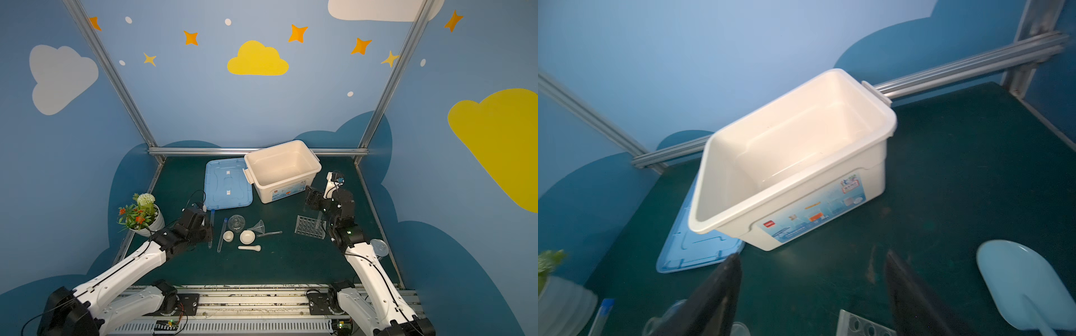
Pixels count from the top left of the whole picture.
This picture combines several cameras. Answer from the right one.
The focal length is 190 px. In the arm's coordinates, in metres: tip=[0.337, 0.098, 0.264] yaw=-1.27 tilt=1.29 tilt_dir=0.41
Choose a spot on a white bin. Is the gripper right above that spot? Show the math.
White bin: pixel (873, 179)
Where the gripper would land: (870, 321)
Offset right in the picture ≈ 0.053 m
Offset up in the picture ≈ 0.166 m
Picture right, in the arm's axes = (cos(yaw), sin(yaw)) = (cos(-1.27), sin(-1.27)) = (0.296, -0.955)
Picture up, in the arm's axes = (-sin(yaw), cos(yaw)) = (0.955, 0.296)
Move = offset right · picture right + offset up · picture up = 0.053 · (0.296, -0.955) + 0.166 · (0.955, 0.296) = (0.174, -0.001) m
Goal = tip + move = (0.337, 0.098) + (0.174, -0.001) = (0.511, 0.097) m
Distance to move = √(0.174² + (-0.001)²) = 0.174 m
Lined up (within 0.02 m)? 0.174 ≥ 0.02, so no
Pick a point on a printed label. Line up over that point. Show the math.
Printed label: pixel (812, 215)
Where the gripper would land: (870, 321)
Offset right in the picture ≈ -0.064 m
Offset up in the picture ≈ 0.135 m
Picture right, in the arm's axes = (cos(yaw), sin(yaw)) = (cos(-1.27), sin(-1.27)) = (0.296, -0.955)
Picture up, in the arm's axes = (-sin(yaw), cos(yaw)) = (0.955, 0.296)
Move = offset right · picture right + offset up · picture up = -0.064 · (0.296, -0.955) + 0.135 · (0.955, 0.296) = (0.110, 0.101) m
Goal = tip + move = (0.337, 0.098) + (0.110, 0.101) = (0.447, 0.199) m
Distance to move = √(0.110² + 0.101²) = 0.149 m
Lined up before moving (within 0.02 m)? 0.149 ≥ 0.02, so no
